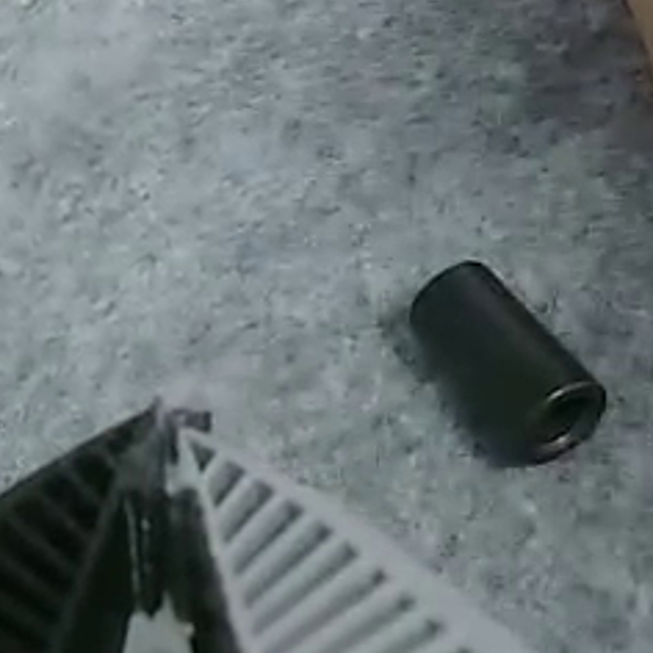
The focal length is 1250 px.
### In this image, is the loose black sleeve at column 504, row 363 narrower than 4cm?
Yes

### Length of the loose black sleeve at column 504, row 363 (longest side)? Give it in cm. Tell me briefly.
I'd put the loose black sleeve at column 504, row 363 at 3.7cm.

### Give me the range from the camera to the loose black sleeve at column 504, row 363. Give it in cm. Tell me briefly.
20.4cm, roughly.

